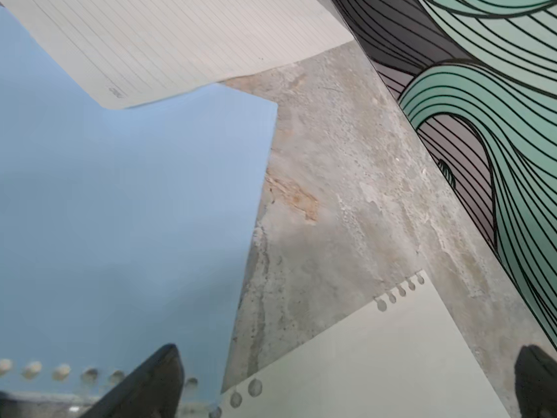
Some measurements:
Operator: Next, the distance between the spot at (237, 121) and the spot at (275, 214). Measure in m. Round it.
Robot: 0.07m
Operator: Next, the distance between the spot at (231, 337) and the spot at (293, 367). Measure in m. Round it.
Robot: 0.04m
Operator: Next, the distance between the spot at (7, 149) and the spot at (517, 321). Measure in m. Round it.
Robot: 0.34m
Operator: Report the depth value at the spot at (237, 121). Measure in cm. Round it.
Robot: 25cm
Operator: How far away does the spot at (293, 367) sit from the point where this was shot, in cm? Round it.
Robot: 19cm
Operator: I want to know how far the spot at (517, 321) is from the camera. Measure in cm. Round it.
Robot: 24cm
